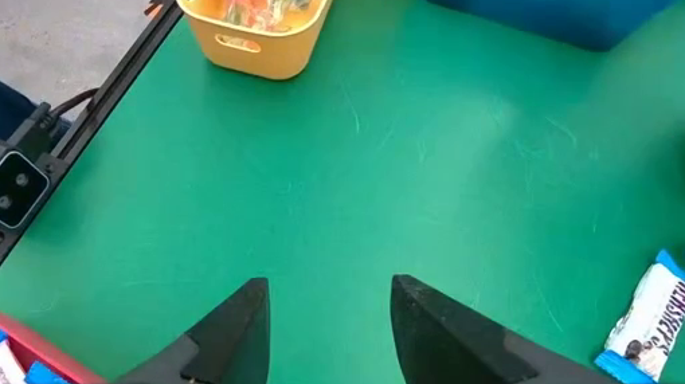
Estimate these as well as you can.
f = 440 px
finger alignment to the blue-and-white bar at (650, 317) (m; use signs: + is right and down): [0.213, 0.088]
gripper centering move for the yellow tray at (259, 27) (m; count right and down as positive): [-0.030, -0.082]
